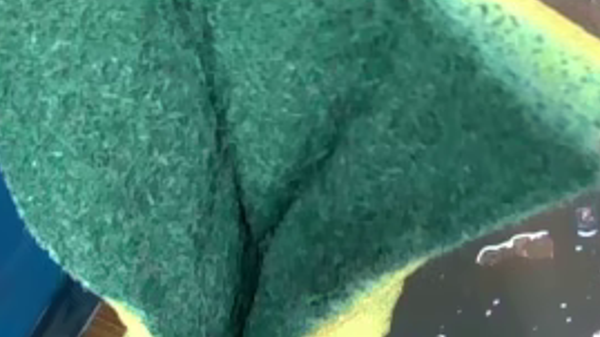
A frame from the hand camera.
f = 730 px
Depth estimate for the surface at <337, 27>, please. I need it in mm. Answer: Estimated at 82 mm.
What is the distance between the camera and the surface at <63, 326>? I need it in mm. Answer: Roughly 200 mm.
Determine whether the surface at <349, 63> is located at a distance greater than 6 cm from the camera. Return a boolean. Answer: True
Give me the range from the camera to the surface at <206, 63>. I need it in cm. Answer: 8.4 cm, roughly.
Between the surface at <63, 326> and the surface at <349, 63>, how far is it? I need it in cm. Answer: approx 14.9 cm
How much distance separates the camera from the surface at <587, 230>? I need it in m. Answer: 0.253 m or so.
